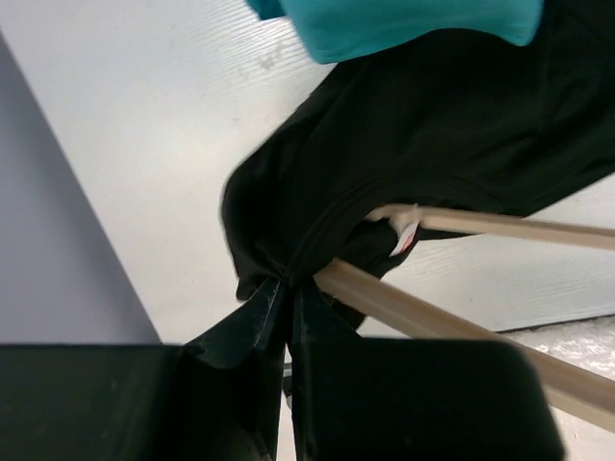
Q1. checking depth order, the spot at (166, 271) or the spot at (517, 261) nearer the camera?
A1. The spot at (517, 261)

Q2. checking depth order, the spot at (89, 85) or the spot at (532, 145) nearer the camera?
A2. The spot at (532, 145)

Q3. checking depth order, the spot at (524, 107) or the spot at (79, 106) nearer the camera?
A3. The spot at (524, 107)

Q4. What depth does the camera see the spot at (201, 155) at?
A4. 40.5 centimeters

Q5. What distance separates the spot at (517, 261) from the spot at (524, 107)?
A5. 16.3 centimeters

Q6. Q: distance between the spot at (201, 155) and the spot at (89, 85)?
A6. 14.6 centimeters

